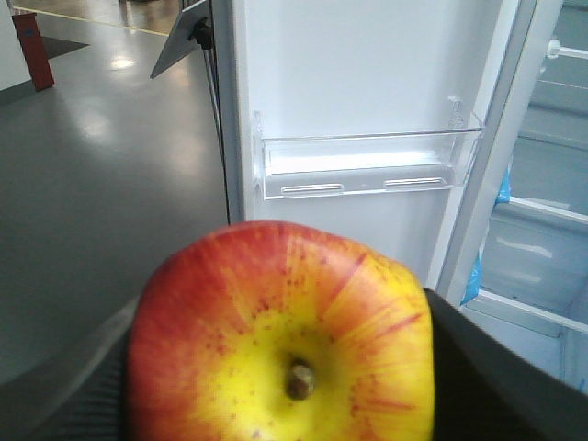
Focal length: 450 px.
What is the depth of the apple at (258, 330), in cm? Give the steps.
True span ≈ 6.0 cm
Edge pixels: (131, 330), (431, 330)
Span in the image = 431 - 131 = 300 px
Depth = focal length * true span / span in the image = 450 * 6.0 / 300 = 9.0 cm
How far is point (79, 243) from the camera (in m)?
2.151
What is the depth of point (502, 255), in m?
1.335
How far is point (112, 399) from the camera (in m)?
0.083
